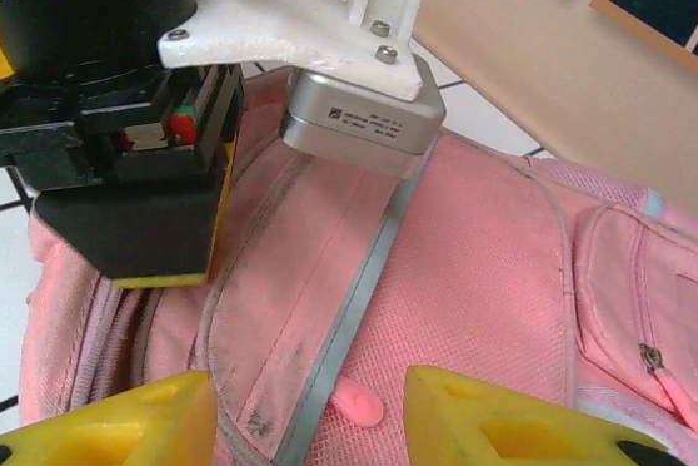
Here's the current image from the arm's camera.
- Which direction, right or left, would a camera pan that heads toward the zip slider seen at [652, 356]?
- Right
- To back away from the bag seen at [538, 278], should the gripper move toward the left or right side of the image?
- Left
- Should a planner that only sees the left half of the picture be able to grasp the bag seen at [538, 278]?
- No
